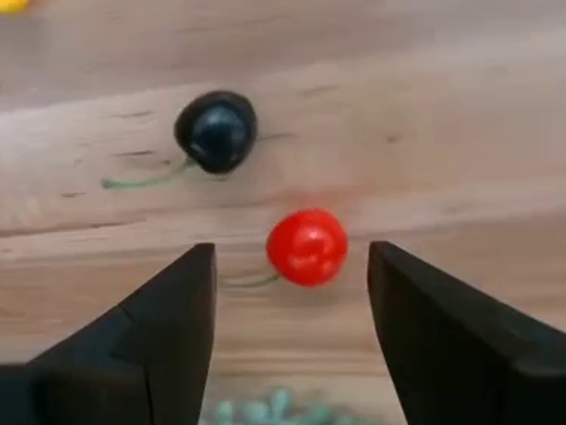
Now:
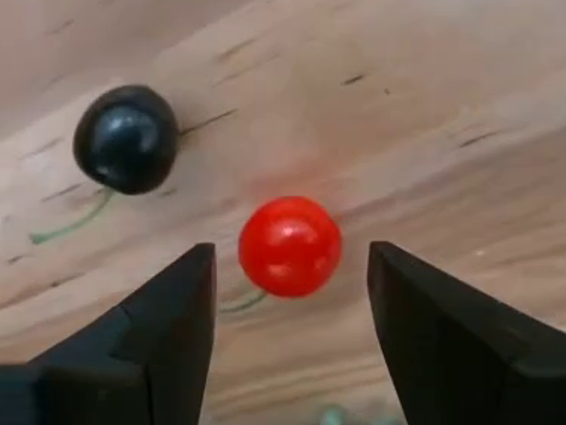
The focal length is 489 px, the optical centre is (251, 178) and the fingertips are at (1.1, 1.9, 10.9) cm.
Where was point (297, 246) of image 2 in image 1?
[316, 248]
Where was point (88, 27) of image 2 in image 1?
[210, 38]
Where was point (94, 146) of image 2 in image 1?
[195, 129]
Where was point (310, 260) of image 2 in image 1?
[321, 261]
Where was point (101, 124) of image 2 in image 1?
[206, 114]
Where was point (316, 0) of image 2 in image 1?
[384, 75]
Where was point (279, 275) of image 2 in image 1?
[296, 265]
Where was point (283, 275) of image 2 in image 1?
[299, 266]
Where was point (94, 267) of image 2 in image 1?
[137, 221]
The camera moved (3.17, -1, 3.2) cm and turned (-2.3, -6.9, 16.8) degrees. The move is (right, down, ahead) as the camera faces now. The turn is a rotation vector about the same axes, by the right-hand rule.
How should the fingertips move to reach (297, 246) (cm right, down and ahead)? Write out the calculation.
Match in image 1: (316, 248)
Lens distortion: small
Without the rotation = (316, 248) rotated by (2.3, 6.9, -16.8) degrees = (391, 199)
Disparity in x = 391 - 297 = 94 px
Pixels from centre = 391 - 251 = 140 px
Depth = (focal length * move right - pixels from centre * move ahead) / disparity = (489 * 3.17 - 140 * 3.2) / 94 = (1550.13 - 448) / 94 = 1102.13 / 94 = 11.7 cm
Right of the camera = (x - centre x) * depth / focal length = (297 - 251) * 11.7 / 489 = 1.1 cm
Down from the camera = (y - centre y) * depth / focal length = (246 - 178) * 11.7 / 489 = 1.6 cm
From the fingertips = (right, down, depth) - fingertips = (1.1, 1.6, 11.7) - (1.1, 1.9, 10.9) = (0.0, -0.3, 0.8) cm
Is that point where the fingertips would close? maybe
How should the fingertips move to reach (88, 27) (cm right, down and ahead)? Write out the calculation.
Match in image 1: (210, 38)
Lens distortion: small
Without the rotation = (210, 38) rotated by (2.3, 6.9, -16.8) degrees = (226, 27)
Disparity in x = 226 - 88 = 138 px
Pixels from centre = 226 - 251 = -25 px
Depth = (focal length * move right - pixels from centre * move ahead) / disparity = (489 * 3.17 - (-25) * 3.2) / 138 = (1550.13 - (-80)) / 138 = 1630.13 / 138 = 11.8 cm
Right of the camera = (x - centre x) * depth / focal length = (88 - 251) * 11.8 / 489 = -3.9 cm
Down from the camera = (y - centre y) * depth / focal length = (27 - 178) * 11.8 / 489 = -3.6 cm
From the fingertips = (right, down, depth) - fingertips = (-3.9, -3.6, 11.8) - (1.1, 1.9, 10.9) = (-5.0, -5.5, 0.9) cm
Is that point where the fingertips would close? no
